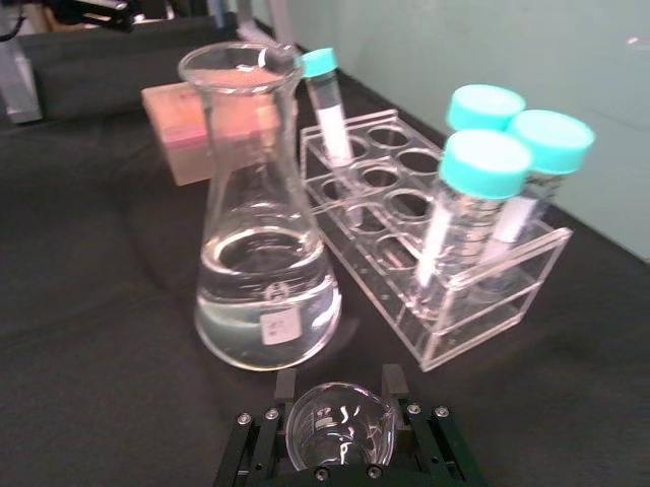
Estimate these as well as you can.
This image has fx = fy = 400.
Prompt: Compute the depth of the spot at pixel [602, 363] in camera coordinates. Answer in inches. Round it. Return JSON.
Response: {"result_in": 9}

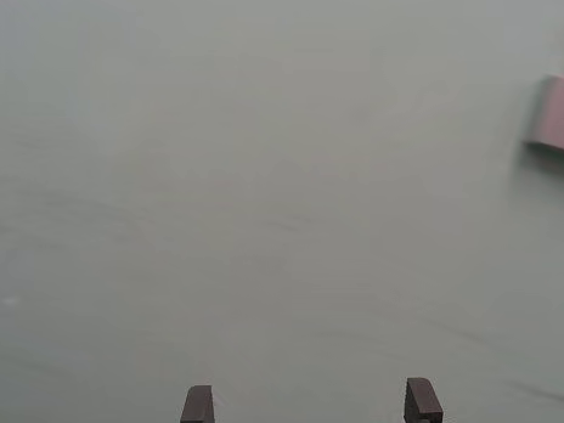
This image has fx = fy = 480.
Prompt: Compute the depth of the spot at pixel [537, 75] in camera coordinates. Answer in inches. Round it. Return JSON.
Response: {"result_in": 23}

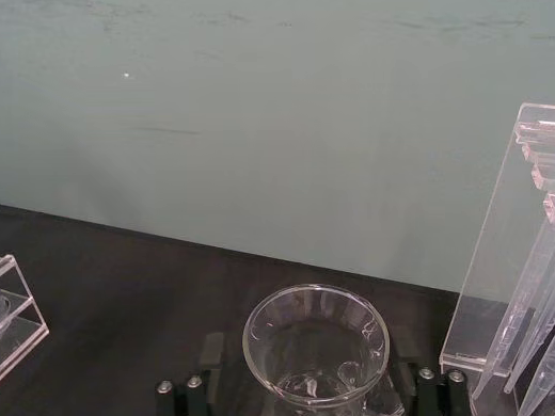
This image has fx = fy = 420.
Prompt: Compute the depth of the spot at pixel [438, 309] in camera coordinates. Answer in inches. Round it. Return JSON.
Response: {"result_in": 13}

